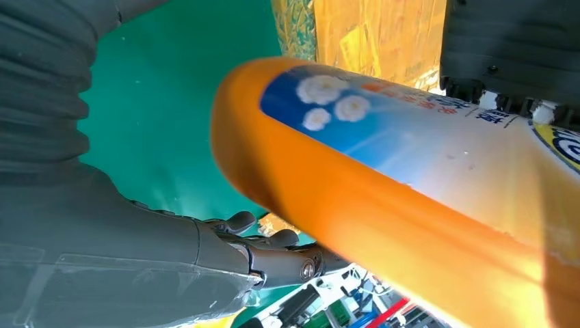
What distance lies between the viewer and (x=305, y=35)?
0.262m

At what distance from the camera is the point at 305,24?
256 mm

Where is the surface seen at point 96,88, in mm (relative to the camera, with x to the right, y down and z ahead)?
(-141, -58, 214)

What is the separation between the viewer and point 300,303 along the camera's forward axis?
86.5 centimetres

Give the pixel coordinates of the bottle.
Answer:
(410,192)

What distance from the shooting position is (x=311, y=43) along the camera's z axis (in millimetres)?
269

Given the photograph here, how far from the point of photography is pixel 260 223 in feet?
1.431

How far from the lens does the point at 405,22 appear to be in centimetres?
31.1

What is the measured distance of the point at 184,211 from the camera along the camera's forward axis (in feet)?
1.171

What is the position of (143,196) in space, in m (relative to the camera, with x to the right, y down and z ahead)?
(-0.153, 0.031, 0.310)

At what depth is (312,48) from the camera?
0.273 m
